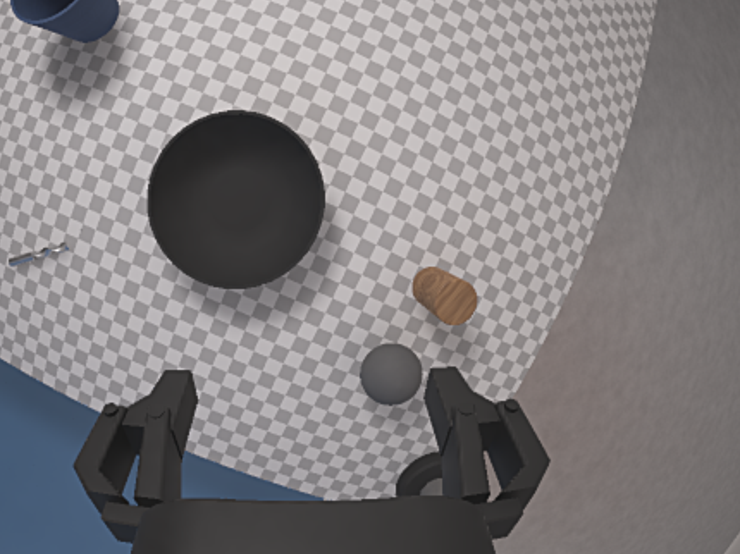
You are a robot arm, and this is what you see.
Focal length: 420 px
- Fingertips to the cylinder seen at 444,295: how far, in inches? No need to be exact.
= 8
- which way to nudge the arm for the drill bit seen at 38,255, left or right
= left
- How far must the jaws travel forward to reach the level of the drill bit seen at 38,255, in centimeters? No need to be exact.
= 21
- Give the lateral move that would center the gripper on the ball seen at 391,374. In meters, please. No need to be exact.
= 0.07 right
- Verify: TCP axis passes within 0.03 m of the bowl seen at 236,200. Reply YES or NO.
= NO
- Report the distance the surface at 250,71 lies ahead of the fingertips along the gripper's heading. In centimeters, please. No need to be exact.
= 28
